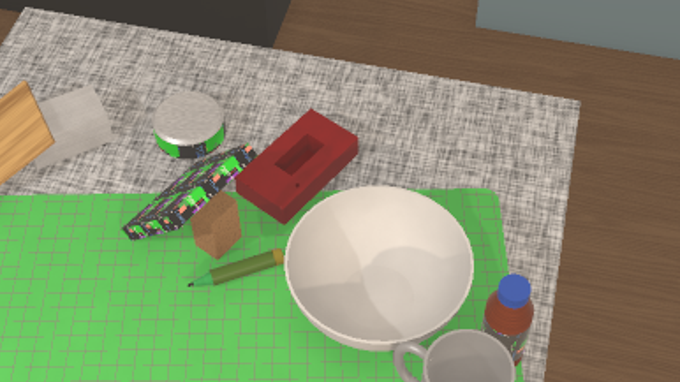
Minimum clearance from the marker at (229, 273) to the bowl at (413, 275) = 3 cm
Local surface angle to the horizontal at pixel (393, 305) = 0°
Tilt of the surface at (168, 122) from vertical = 89°
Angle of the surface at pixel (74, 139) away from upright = 0°
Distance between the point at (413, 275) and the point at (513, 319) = 16 cm
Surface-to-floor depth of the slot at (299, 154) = 3 cm
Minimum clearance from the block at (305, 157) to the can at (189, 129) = 6 cm
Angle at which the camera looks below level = 53°
